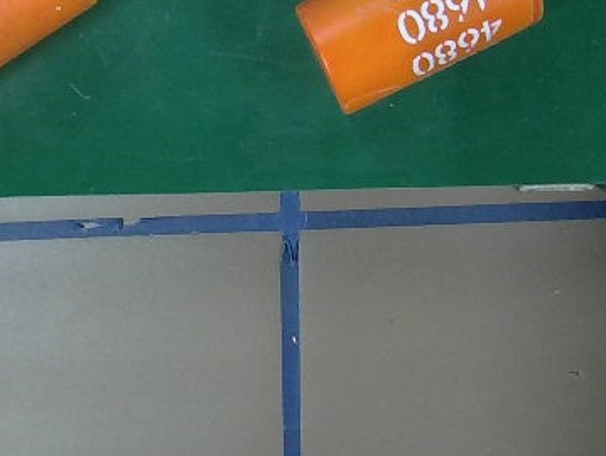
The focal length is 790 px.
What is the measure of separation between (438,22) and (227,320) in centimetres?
21.1

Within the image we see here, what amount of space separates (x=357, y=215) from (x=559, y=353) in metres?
0.14

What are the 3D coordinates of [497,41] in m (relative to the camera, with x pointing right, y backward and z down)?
(0.072, -0.295, -0.070)

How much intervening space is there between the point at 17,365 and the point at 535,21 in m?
0.32

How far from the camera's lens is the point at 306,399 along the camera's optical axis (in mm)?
442

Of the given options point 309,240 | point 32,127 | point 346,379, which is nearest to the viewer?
point 32,127

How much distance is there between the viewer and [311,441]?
451 millimetres

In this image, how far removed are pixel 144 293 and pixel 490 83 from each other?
20.7 centimetres

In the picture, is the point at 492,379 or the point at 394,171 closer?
the point at 394,171

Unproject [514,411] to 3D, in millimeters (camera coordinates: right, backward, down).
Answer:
(118, -452, 103)

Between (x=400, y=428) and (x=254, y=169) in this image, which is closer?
(x=254, y=169)

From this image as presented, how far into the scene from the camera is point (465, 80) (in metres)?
0.33

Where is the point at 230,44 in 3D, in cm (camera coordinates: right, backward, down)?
(-3.0, -31.8, -7.5)

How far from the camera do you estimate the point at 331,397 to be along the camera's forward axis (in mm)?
443

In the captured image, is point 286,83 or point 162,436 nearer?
point 286,83

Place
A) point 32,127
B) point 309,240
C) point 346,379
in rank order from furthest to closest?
1. point 346,379
2. point 309,240
3. point 32,127

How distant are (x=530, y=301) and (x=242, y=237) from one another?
0.523 feet

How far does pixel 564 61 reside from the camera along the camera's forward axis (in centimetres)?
32.9

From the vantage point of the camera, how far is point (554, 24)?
1.063ft

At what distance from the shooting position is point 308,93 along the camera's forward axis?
0.33 meters

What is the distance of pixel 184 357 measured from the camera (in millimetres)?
430

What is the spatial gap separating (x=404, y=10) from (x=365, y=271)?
175mm

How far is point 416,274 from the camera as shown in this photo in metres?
0.42
